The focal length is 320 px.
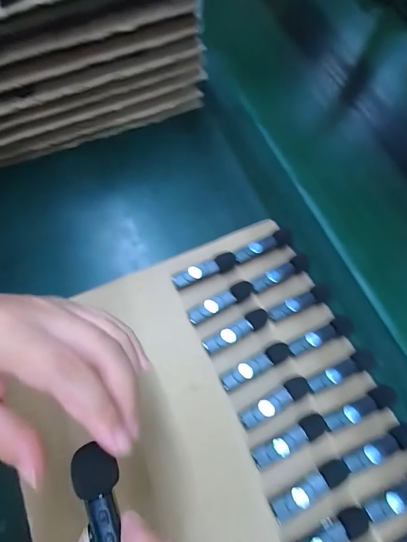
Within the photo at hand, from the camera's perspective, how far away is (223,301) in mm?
300

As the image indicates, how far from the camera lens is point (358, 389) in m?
0.277

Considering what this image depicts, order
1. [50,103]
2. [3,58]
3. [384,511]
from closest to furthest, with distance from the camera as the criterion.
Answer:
[384,511] → [3,58] → [50,103]

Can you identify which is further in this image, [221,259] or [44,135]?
[44,135]

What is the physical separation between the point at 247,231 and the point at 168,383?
6.64 inches

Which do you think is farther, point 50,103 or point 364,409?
point 50,103

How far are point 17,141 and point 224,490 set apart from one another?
1.337 feet

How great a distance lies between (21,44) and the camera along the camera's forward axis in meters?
0.300

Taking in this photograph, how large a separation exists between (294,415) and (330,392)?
38mm

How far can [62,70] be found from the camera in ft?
1.083

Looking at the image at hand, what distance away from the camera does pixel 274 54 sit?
43.77 inches

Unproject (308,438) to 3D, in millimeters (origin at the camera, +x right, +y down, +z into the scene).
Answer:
(84, 135, 258)

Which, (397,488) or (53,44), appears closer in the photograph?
(397,488)

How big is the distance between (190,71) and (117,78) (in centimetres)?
8.9

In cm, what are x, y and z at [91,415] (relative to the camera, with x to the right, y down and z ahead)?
(-4.8, 6.2, 13.7)

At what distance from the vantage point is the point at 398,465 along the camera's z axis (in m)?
0.253

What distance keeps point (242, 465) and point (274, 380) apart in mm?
71

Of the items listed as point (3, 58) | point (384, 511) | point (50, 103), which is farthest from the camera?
point (50, 103)

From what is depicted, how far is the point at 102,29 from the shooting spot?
0.316 metres

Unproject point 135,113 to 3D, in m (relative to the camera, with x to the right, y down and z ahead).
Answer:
(-0.086, -0.199, 0.406)

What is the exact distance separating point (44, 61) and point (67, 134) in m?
0.083

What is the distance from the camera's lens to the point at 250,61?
114.7 centimetres

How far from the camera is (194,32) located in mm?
354
